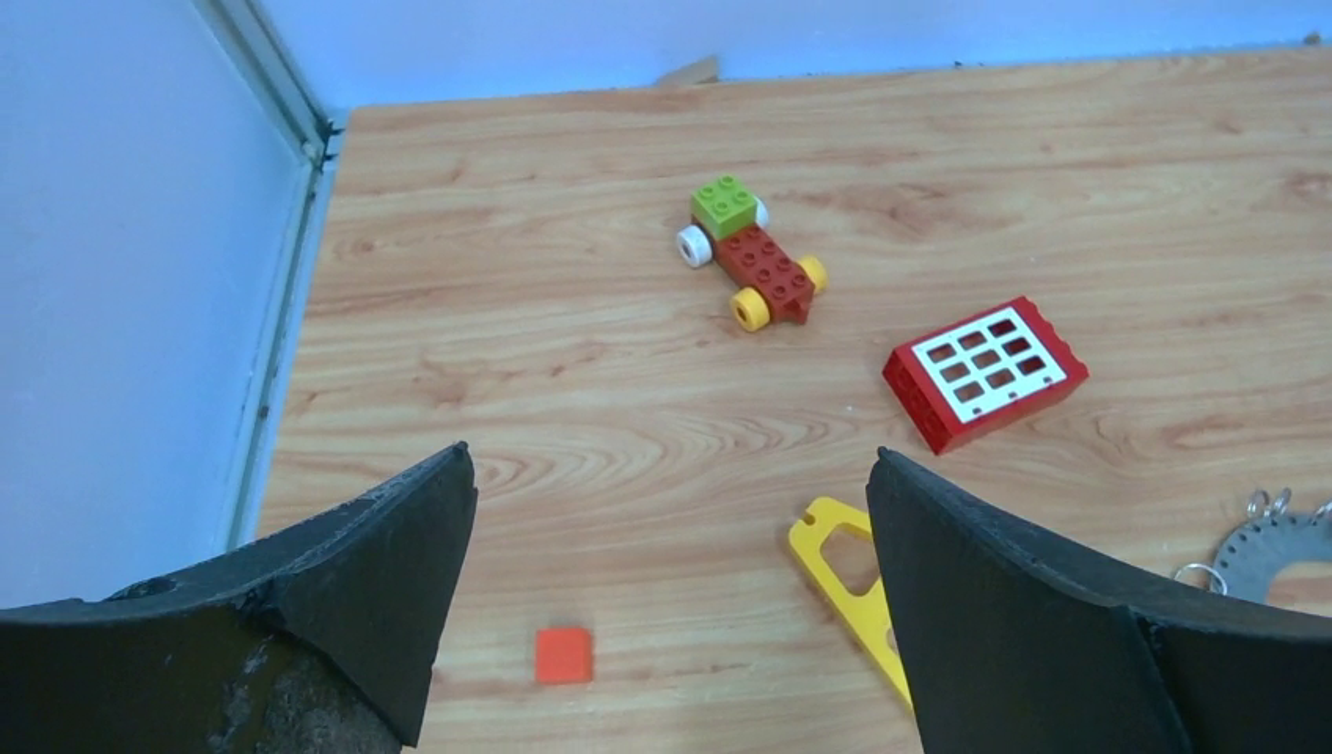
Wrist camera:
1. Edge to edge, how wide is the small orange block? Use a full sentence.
Width-wise, the small orange block comes in at 2.7 cm.
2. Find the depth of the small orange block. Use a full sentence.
The camera is separated from the small orange block by 34.0 cm.
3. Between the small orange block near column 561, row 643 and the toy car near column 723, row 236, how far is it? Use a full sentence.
The small orange block near column 561, row 643 lies at a distance from the toy car near column 723, row 236 of about 26.9 cm.
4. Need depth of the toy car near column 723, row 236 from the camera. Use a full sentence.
From the lens, the toy car near column 723, row 236 is about 45.3 cm away.
